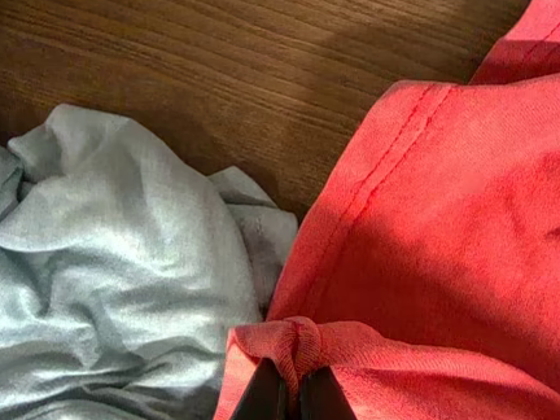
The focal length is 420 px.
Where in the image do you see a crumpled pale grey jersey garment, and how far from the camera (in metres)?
(78, 271), 0.163 metres

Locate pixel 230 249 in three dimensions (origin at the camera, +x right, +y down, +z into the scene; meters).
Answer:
(-0.018, 0.014, 0.154)

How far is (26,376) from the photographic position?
0.16 metres

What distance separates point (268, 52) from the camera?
169mm

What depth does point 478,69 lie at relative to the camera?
156 mm

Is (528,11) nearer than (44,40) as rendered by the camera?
Yes

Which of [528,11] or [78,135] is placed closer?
[528,11]

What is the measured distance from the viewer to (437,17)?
0.542 ft

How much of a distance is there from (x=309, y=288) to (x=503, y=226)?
7.5 centimetres

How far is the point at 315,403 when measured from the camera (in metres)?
0.07

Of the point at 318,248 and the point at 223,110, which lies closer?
the point at 318,248

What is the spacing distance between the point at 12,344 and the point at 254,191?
0.11m

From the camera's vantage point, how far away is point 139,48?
0.17m

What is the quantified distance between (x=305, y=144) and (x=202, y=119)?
42 mm

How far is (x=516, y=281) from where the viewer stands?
150 millimetres

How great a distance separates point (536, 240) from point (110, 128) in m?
0.16

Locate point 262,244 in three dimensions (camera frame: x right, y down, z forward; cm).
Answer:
(-0.6, 1.3, 15.9)

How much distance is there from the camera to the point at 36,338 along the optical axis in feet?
0.53
